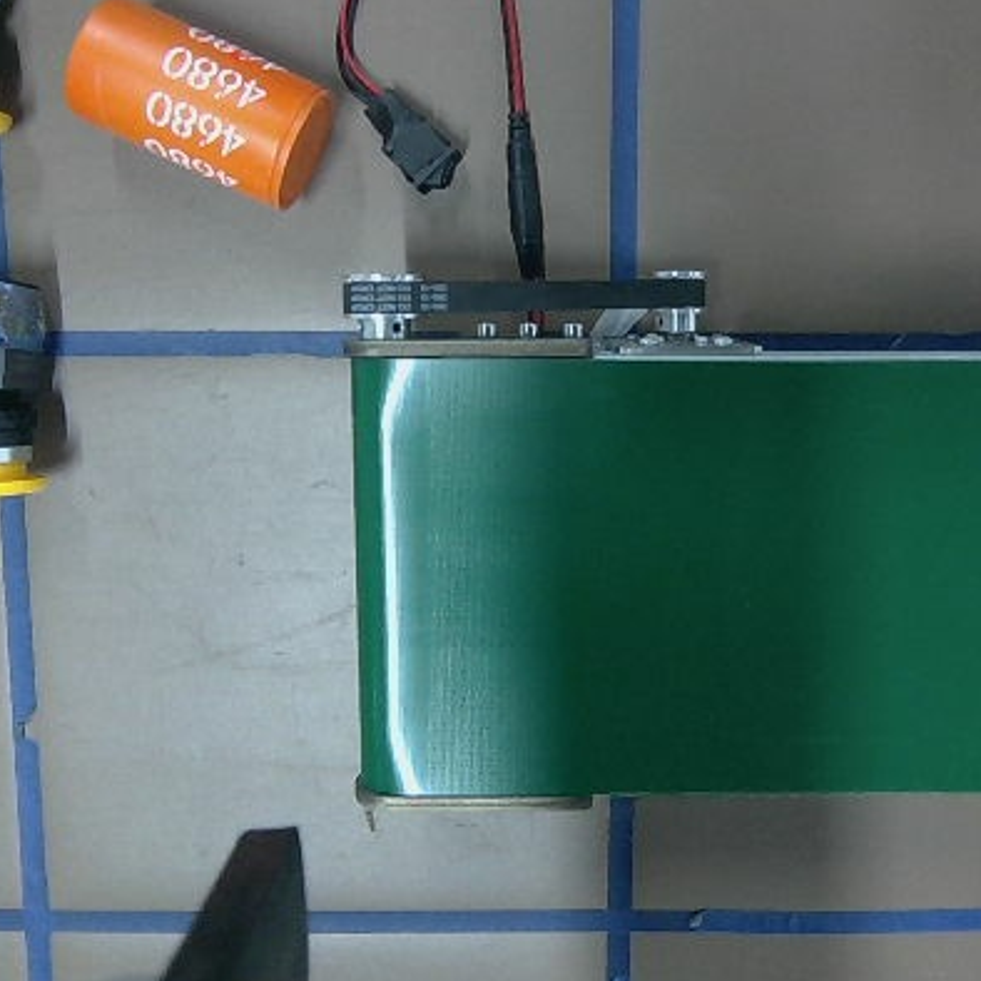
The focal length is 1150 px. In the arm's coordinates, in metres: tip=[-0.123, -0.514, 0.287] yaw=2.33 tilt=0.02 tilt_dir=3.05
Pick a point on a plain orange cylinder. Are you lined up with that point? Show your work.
Plain orange cylinder: pixel (148, 78)
Where the gripper would land: (589, 541)
Gap right in the image ≈ -0.143 m
Gap up in the image ≈ 0.157 m
Image right, in the arm's axes = (cos(yaw), sin(yaw)) = (cos(2.33), sin(2.33)) = (-0.688, 0.725)
Image up, in the arm's axes = (-sin(yaw), cos(yaw)) = (-0.725, -0.688)
Move = gap right * image right + gap up * image up = -0.143 * (-0.688, 0.725) + 0.157 * (-0.725, -0.688) = (-0.015, -0.212) m
New position = tip + move = (-0.123, -0.514) + (-0.015, -0.212) = (-0.138, -0.726) m
Distance to move = sqrt((-0.015)^2 + (-0.212)^2) = 0.213 m
Lined up (within 0.02 m)? 0.213 >= 0.02, so no
